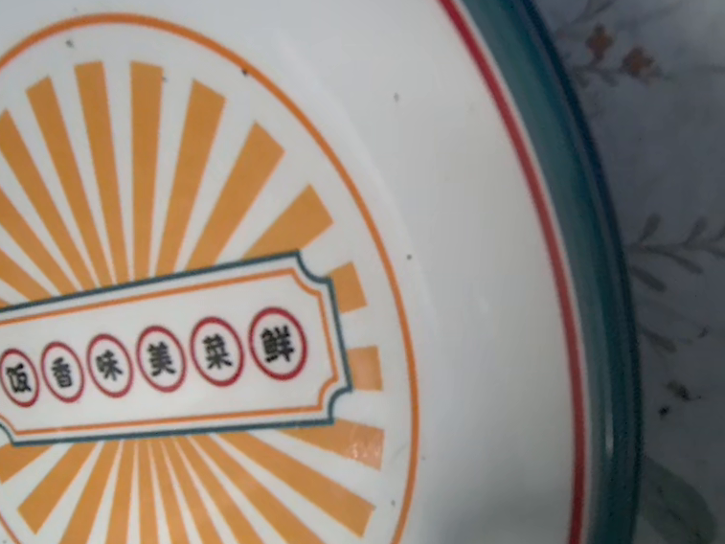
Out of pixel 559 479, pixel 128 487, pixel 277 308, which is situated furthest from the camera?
pixel 128 487

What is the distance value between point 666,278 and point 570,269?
0.028m

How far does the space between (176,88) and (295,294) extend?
3.8 centimetres

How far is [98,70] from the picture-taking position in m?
0.126

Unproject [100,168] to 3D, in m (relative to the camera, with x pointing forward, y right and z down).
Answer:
(0.131, -0.047, -0.017)

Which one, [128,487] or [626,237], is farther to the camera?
[128,487]

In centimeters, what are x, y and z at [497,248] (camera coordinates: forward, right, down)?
(8.7, 1.9, -0.3)

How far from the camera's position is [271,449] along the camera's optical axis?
0.401ft

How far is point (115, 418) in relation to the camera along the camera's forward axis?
0.459 feet

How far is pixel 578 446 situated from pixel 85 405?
106mm

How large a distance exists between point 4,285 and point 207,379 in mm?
52

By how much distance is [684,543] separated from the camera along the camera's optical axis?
9.9 cm

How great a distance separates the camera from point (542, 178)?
7.9 cm

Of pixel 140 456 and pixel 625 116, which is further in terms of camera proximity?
pixel 140 456

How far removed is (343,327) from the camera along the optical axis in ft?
0.365

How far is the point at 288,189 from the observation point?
0.368ft

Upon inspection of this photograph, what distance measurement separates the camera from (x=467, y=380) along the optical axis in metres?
0.096

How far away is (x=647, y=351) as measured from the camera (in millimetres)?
99

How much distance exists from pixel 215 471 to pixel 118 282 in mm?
39

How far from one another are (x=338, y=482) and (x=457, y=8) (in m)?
0.076

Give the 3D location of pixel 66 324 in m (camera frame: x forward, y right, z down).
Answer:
(0.142, -0.059, 0.011)

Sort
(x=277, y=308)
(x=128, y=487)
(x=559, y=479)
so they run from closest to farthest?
(x=559, y=479) < (x=277, y=308) < (x=128, y=487)

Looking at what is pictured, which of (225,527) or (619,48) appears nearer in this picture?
(619,48)
